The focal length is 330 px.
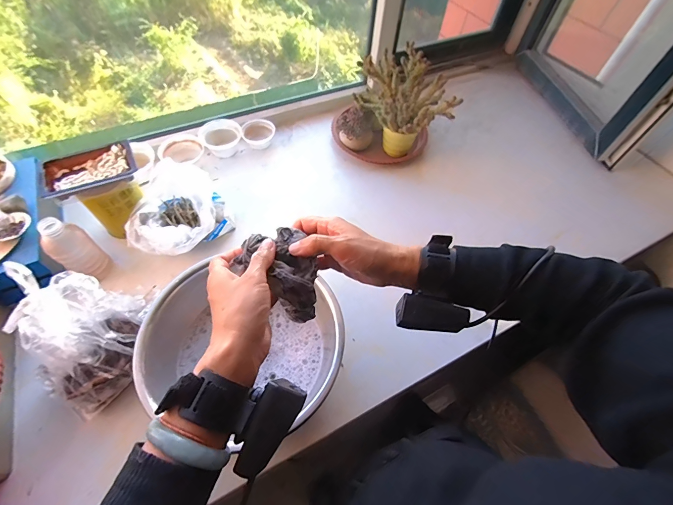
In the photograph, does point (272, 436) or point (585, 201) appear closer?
point (272, 436)

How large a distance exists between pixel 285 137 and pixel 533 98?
0.74 metres

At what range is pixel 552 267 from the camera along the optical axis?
1.088ft

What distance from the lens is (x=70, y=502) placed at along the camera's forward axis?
1.542 feet

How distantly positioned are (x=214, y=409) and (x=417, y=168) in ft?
2.36

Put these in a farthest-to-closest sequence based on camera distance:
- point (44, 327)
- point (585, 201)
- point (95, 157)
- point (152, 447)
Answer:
point (585, 201)
point (95, 157)
point (44, 327)
point (152, 447)

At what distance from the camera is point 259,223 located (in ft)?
2.42

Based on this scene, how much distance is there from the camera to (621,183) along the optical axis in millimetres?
842

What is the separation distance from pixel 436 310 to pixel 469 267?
0.179ft

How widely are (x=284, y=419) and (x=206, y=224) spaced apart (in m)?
0.45

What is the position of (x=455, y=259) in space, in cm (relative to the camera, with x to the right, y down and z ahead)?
(11.8, 0.7, 32.7)

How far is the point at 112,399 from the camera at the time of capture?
50.6cm

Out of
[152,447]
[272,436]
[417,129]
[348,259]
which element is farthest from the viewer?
[417,129]

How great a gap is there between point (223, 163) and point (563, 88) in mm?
957

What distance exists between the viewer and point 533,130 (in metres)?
0.91

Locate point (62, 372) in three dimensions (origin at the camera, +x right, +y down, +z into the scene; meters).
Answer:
(-0.358, 0.158, 0.432)

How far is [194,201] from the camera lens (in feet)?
2.11

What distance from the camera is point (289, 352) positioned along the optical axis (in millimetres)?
545

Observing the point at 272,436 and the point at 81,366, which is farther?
the point at 81,366

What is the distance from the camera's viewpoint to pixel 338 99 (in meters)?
0.87

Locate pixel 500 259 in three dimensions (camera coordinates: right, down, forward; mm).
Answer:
(161, 7, 323)

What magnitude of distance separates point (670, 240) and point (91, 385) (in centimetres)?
119.9

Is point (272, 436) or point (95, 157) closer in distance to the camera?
point (272, 436)
